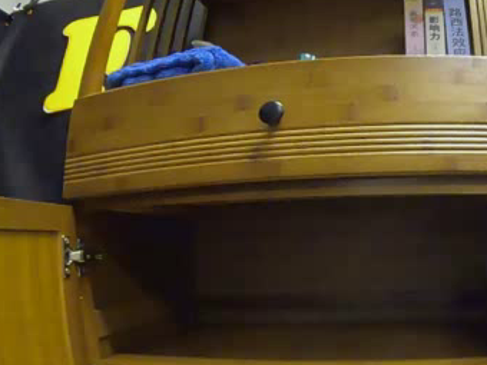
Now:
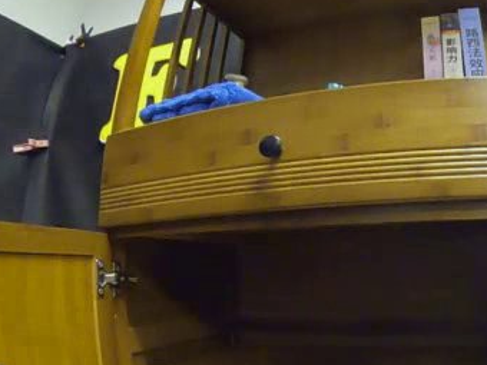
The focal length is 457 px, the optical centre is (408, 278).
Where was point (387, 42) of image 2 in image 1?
[357, 17]
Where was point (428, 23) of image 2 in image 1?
[411, 0]
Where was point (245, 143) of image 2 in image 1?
[240, 109]
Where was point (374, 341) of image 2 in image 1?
[339, 318]
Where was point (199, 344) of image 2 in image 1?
[161, 325]
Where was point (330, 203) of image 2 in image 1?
[334, 175]
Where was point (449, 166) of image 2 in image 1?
[457, 141]
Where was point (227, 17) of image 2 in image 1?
out of view
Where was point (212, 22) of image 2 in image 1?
out of view
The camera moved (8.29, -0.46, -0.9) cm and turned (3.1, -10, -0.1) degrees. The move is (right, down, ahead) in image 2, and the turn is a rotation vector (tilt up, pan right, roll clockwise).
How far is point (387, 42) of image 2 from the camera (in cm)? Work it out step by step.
Same point in image 1: (357, 17)
Lens distortion: too large to triangulate
Depth by eye ≈ 80.9 cm
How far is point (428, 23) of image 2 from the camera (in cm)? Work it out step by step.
Same point in image 1: (411, 0)
Lens distortion: too large to triangulate
Depth by eye ≈ 67.3 cm
